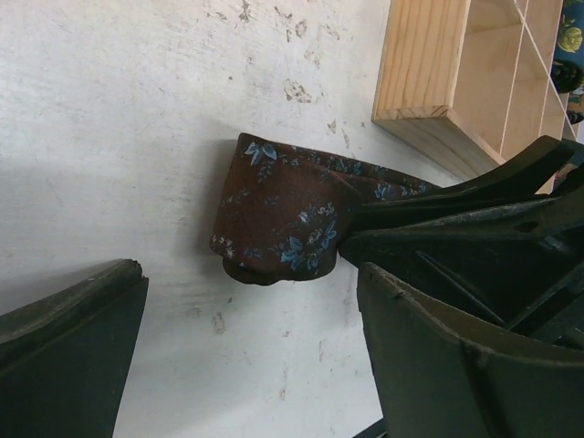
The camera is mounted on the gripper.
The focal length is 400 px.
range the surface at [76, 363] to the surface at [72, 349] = 0.5 centimeters.
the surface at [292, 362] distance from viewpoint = 23.0 centimeters.
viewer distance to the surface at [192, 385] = 17.6 centimeters.
